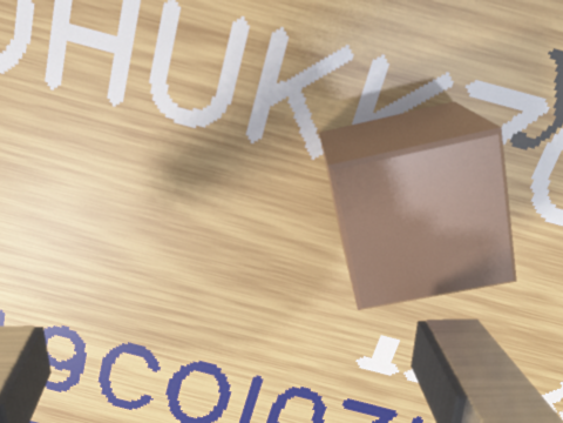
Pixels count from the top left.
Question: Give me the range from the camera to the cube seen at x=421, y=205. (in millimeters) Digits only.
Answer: 101

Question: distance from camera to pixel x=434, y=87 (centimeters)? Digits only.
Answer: 12.3

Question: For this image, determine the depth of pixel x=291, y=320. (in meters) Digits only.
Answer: 0.143

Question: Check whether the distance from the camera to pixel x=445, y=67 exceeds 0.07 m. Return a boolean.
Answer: True

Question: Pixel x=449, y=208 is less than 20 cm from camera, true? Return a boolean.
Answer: True

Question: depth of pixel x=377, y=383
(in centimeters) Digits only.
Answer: 14.9

